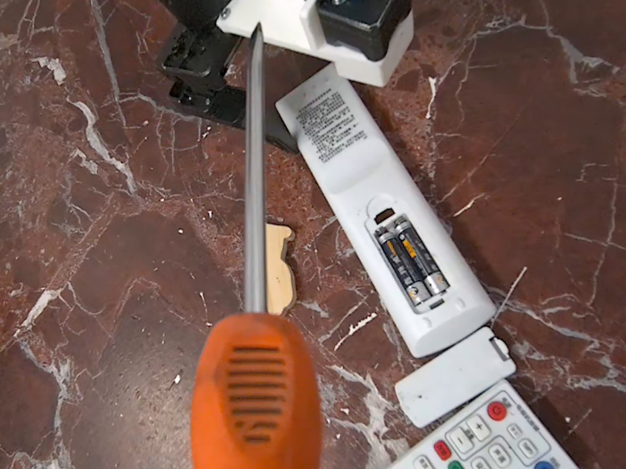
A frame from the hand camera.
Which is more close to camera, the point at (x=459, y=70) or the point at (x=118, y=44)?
Looks like the point at (x=459, y=70).
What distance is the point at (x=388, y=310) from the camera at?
The depth is 31.7 cm.
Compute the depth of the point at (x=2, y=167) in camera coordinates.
The camera is 44.7 cm from the point at (x=2, y=167).
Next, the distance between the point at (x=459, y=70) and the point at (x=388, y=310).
Best guess: 14.9 cm.
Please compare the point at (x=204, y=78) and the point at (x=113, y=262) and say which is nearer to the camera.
The point at (x=204, y=78) is nearer.
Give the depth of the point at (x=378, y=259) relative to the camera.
I'd estimate 30.6 cm.
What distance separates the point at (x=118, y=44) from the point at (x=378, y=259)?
The distance is about 30.2 cm.
